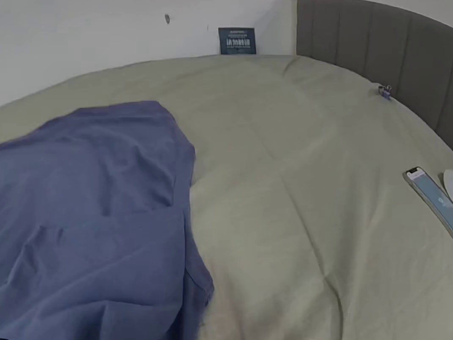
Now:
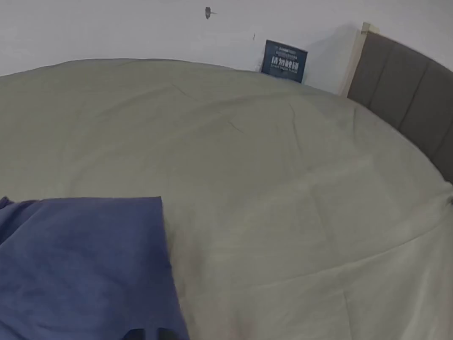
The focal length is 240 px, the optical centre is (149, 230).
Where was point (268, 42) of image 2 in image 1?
[220, 29]
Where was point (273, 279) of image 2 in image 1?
[205, 129]
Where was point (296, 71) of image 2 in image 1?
[249, 46]
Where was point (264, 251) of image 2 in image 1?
[200, 122]
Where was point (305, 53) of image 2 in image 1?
[252, 29]
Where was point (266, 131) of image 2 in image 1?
[208, 83]
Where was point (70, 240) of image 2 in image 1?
[103, 133]
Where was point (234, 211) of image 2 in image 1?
[183, 113]
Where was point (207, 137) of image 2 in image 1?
[170, 92]
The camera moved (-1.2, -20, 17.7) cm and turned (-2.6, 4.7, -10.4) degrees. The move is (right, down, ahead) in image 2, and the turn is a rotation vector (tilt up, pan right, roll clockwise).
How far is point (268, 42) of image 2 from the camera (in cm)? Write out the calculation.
In image 1: (220, 29)
Lens distortion: too large to triangulate
Estimated depth ≈ 61.4 cm
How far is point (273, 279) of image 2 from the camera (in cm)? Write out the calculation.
In image 1: (205, 129)
Lens distortion: too large to triangulate
Estimated depth ≈ 17.5 cm
